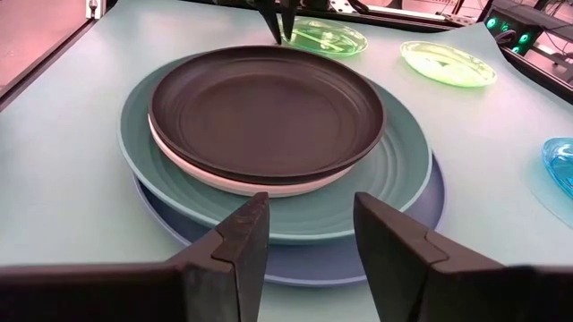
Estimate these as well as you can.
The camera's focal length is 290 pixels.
In this image, the depth of pixel (74, 81) is roughly 0.319 m.
A string stretched from pixel (352, 190) to pixel (414, 73) would measure 0.312 m.
Looking through the camera, pixel (482, 72) is about 0.491 m away.
The camera depth at pixel (400, 263) is 0.073 m.
